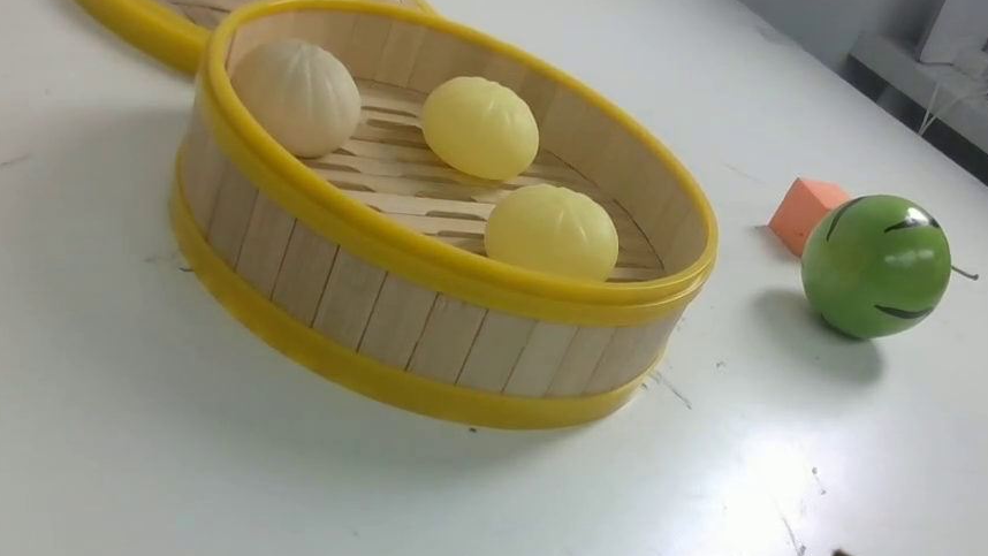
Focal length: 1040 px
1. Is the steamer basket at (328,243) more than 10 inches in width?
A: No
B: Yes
A
